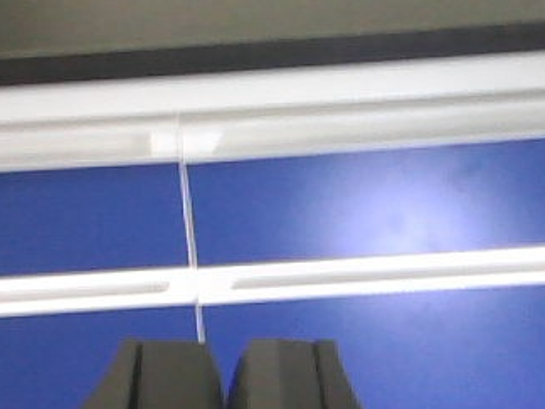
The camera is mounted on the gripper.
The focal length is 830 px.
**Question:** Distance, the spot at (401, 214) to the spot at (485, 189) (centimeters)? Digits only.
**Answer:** 6.5

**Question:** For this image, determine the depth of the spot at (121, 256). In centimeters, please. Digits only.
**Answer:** 63.9

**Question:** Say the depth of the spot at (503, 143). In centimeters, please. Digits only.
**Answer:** 60.8

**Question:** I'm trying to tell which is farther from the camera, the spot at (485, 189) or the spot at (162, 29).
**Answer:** spot at (485, 189)

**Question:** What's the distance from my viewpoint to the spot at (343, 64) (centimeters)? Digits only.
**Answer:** 52.1

